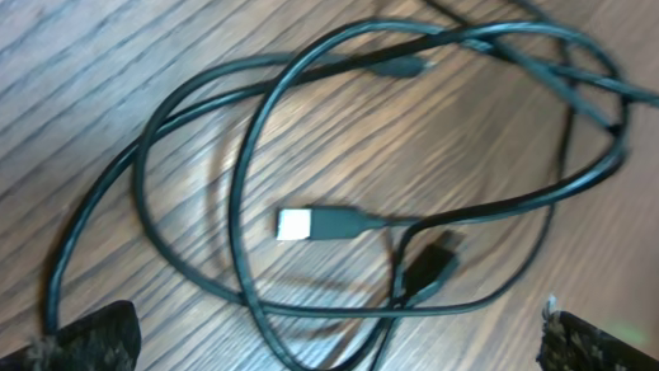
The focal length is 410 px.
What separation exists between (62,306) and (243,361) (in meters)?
0.068

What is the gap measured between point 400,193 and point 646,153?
0.232 metres

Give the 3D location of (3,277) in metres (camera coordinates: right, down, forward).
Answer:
(-0.101, 0.028, 0.131)

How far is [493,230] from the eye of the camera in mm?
228

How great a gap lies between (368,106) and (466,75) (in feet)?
0.209

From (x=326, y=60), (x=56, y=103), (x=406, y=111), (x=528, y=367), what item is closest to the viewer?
(x=56, y=103)

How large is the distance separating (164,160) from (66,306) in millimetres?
57

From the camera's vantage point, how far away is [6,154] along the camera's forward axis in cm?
12.9

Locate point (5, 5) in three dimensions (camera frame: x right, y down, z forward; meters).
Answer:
(-0.098, -0.054, 0.127)

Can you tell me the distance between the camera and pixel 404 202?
19.9 centimetres

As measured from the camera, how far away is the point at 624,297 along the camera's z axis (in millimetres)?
297

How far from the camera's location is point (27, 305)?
0.134 meters

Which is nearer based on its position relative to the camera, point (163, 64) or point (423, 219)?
point (163, 64)

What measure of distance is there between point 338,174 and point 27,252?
0.113m

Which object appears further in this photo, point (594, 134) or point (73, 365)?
point (594, 134)

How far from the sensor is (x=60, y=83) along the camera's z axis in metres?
0.134

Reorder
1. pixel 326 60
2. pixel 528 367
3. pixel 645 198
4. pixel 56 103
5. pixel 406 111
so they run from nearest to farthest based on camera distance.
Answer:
pixel 56 103 < pixel 326 60 < pixel 406 111 < pixel 528 367 < pixel 645 198

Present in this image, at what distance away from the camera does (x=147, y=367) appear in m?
0.151

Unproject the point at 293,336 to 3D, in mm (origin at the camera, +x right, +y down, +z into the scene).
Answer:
(-15, 64, 177)

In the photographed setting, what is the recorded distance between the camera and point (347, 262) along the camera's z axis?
18.6 centimetres

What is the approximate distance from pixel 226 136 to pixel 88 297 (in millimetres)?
72

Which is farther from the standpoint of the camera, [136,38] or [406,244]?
[406,244]

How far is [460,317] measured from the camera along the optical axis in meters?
0.221
